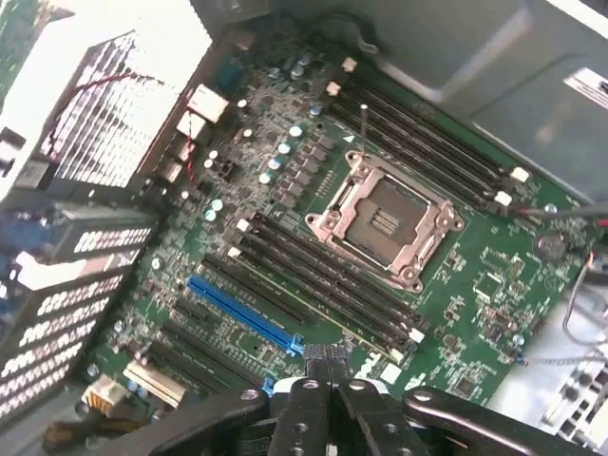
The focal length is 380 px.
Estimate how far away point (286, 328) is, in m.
0.289
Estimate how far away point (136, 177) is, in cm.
25.4
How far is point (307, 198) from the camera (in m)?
0.284
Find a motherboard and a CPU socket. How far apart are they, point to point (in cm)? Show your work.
Motherboard: at (338, 214), depth ≈ 28.1 cm
CPU socket: at (383, 222), depth ≈ 28.2 cm
Difference in the image plane ≈ 3.4 cm
Depth difference = 28.2 - 28.1 = 0.1 cm
Straight-line distance = √(difference in the image plane² + depth difference²) = √(3.4² + 0.1²) = 3.4 cm
